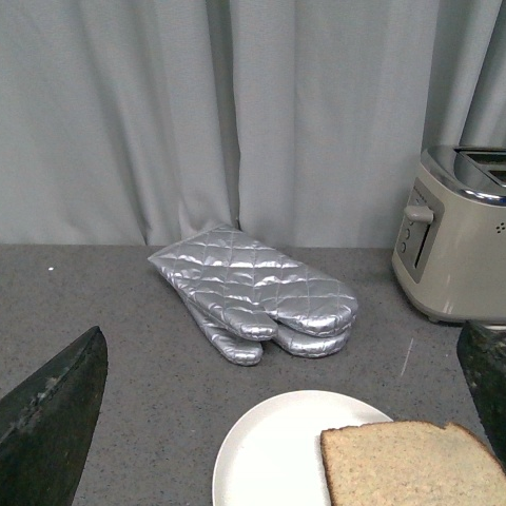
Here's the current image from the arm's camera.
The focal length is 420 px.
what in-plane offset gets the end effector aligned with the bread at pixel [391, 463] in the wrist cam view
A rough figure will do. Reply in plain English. To aim the arm at the bread at pixel [391, 463], jog it 12 cm to the right and 26 cm down.
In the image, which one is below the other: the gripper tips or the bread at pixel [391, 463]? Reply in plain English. The bread at pixel [391, 463] appears below the gripper tips in the image.
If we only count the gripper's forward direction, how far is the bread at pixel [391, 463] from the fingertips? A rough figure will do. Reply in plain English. Depth-wise, along the approach, the bread at pixel [391, 463] lies in front of the fingers by 14 cm.
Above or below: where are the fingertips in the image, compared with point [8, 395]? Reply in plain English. The fingertips appear above point [8, 395] in the image.
